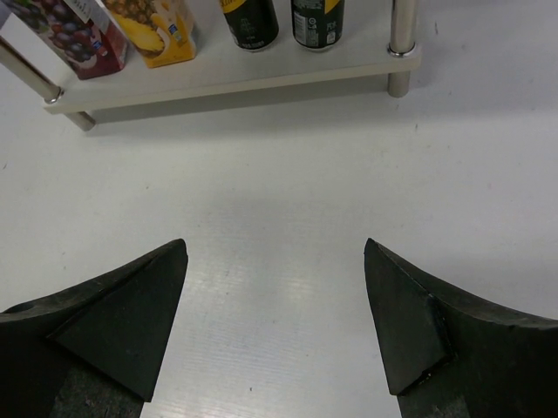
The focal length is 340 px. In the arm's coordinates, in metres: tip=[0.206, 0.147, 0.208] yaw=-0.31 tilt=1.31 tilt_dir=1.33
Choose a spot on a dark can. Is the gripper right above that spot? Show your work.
Dark can: pixel (250, 17)
Where the gripper would land: (334, 311)
Offset right in the image ≈ -0.060 m
Offset up in the image ≈ 0.294 m
Image right, in the arm's axes = (cos(yaw), sin(yaw)) = (cos(-0.31), sin(-0.31)) = (0.952, -0.305)
Image up, in the arm's axes = (-sin(yaw), cos(yaw)) = (0.305, 0.952)
Move = offset right × image right + offset up × image up = -0.060 × (0.952, -0.305) + 0.294 × (0.305, 0.952) = (0.033, 0.298) m
Target = tip + move = (0.206, 0.147) + (0.033, 0.298) = (0.239, 0.445) m
Length of the move = √(0.033² + 0.298²) = 0.300 m
Lined up (within 0.02 m)? 0.300 ≥ 0.02, so no
